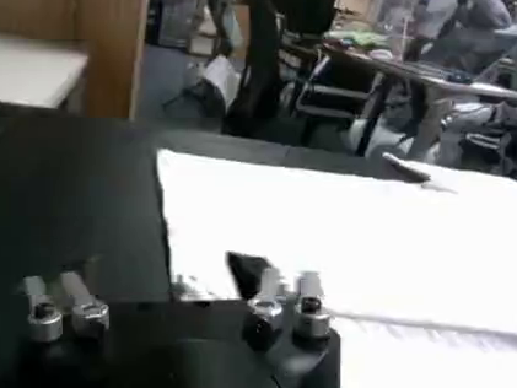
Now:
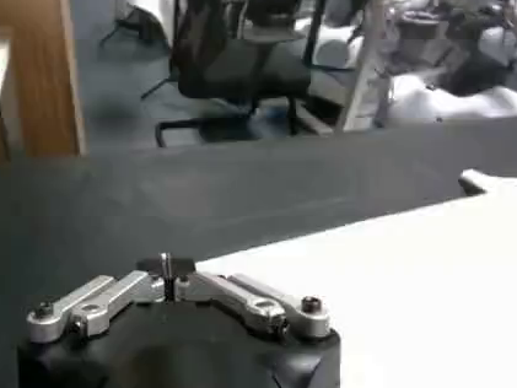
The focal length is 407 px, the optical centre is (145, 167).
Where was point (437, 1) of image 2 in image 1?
[499, 119]
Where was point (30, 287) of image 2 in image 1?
[68, 173]
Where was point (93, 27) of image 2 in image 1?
[160, 90]
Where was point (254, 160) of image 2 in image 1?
[271, 152]
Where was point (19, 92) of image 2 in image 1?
[85, 103]
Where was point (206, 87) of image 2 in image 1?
hidden
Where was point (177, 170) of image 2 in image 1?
[204, 143]
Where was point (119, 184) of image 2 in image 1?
[154, 140]
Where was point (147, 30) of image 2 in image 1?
[210, 101]
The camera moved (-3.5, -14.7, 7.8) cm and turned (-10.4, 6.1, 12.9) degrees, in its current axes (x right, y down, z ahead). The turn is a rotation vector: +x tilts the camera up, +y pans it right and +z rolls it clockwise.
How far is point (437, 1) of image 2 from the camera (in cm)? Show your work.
In image 1: (499, 119)
Lens distortion: small
Without the rotation = (499, 119) rotated by (10.4, -6.1, -12.9) degrees = (419, -23)
Disparity in y = -23 − 1 = -24 px
Pixels from centre = -23 − 167 = -190 px
Depth = (focal length × move down − pixels from centre × move ahead) ÷ disparity = (407 × (-14.7) − (-190) × 7.8) ÷ (-24) = (-5982.9 − (-1482)) ÷ (-24) = -4500.9 ÷ (-24) = 187.5 cm
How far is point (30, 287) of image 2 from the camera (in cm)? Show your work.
In image 1: (68, 173)
Lens distortion: small
Without the rotation = (68, 173) rotated by (10.4, -6.1, -12.9) degrees = (16, 121)
Disparity in y = 121 − 287 = -166 px
Pixels from centre = 121 − 167 = -46 px
Depth = (focal length × move down − pixels from centre × move ahead) ÷ disparity = (407 × (-14.7) − (-46) × 7.8) ÷ (-166) = (-5982.9 − (-358.8)) ÷ (-166) = -5624.1 ÷ (-166) = 33.9 cm
